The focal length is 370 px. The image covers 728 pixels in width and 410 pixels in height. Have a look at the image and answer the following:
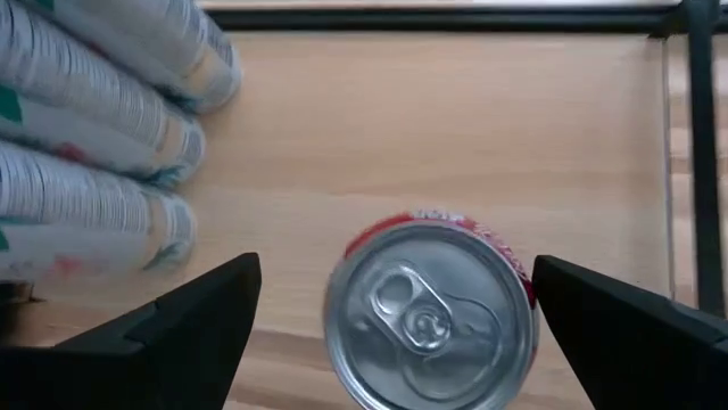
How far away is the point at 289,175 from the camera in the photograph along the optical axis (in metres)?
0.243

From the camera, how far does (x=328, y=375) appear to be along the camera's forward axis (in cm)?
36.0

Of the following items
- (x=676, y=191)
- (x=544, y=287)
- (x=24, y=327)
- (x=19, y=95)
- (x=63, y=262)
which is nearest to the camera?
(x=544, y=287)

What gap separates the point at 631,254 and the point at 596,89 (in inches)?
3.95

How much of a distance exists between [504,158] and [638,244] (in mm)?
87

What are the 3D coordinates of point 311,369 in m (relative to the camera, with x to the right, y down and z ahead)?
(-0.059, 0.162, 0.363)

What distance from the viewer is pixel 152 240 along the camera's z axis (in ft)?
0.665

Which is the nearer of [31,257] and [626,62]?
[31,257]

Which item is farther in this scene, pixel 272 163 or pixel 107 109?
pixel 272 163

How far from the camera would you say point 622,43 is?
0.741 ft

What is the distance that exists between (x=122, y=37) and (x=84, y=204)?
8.1cm

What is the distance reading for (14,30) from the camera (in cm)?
13.3

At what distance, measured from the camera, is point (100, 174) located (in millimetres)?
180

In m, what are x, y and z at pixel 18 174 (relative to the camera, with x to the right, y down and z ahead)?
(-0.130, -0.011, 0.135)

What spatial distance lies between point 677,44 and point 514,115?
0.345ft

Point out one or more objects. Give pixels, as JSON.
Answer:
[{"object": "silver lid", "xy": [430, 313]}]

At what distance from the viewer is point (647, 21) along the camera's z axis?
0.738 feet

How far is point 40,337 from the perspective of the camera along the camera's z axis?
0.414m
